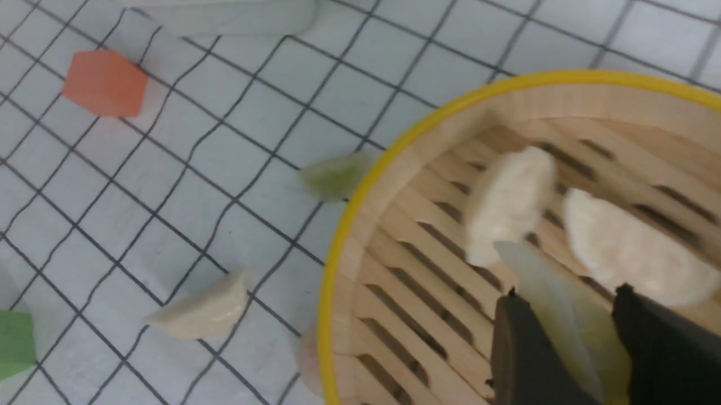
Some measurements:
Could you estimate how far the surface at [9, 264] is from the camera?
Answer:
36.2 cm or so.
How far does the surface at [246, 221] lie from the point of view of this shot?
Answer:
Depth: 31.8 cm.
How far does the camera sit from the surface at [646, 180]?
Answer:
Close to 23.4 cm.
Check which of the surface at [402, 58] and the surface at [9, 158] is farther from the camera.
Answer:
I'd go with the surface at [9, 158].
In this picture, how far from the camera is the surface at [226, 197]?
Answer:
32.8 cm or so.
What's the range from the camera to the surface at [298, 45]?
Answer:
The camera is 35.2 cm from the surface at [298, 45].
